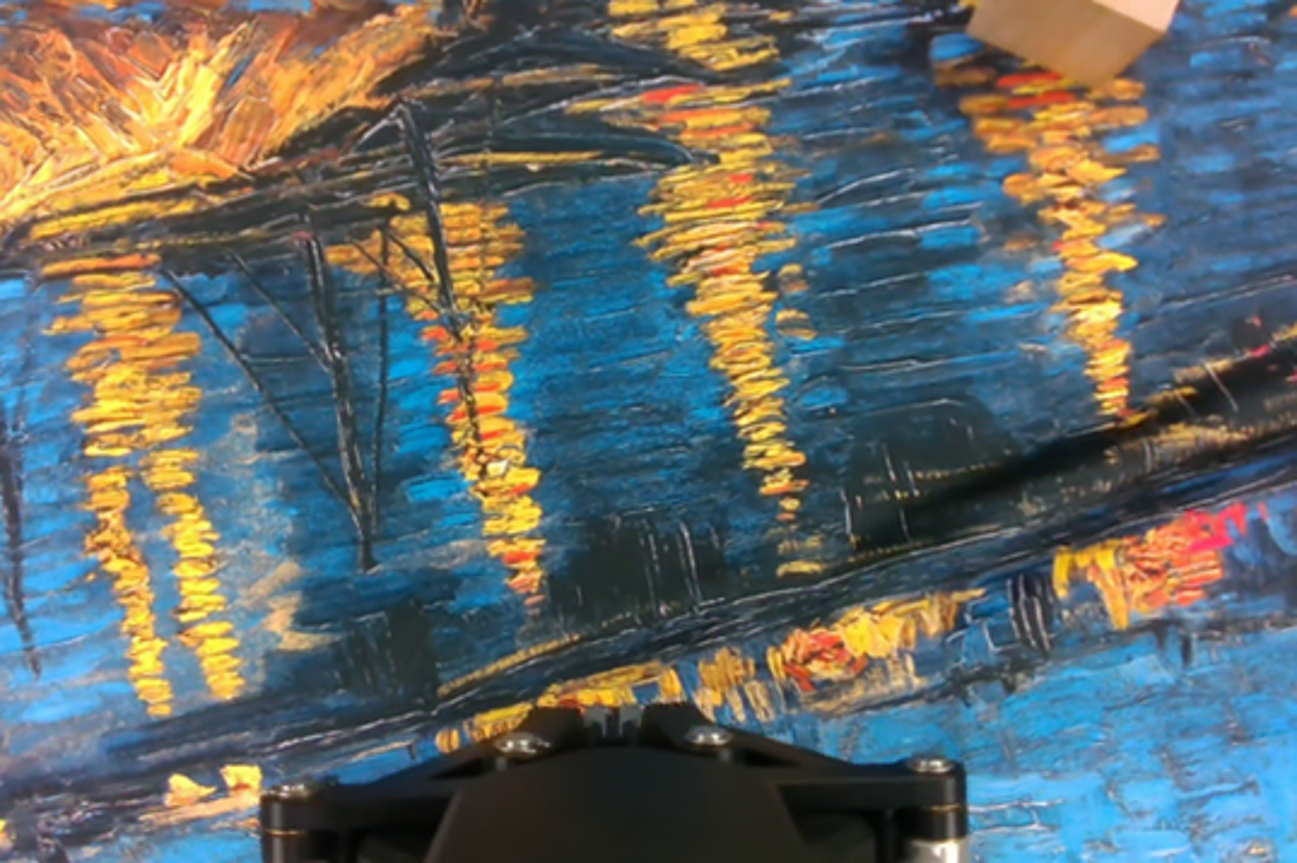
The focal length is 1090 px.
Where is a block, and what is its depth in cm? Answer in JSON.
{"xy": [1054, 34], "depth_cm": 42.1}
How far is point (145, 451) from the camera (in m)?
0.454
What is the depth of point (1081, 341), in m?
0.444
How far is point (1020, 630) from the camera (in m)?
0.442
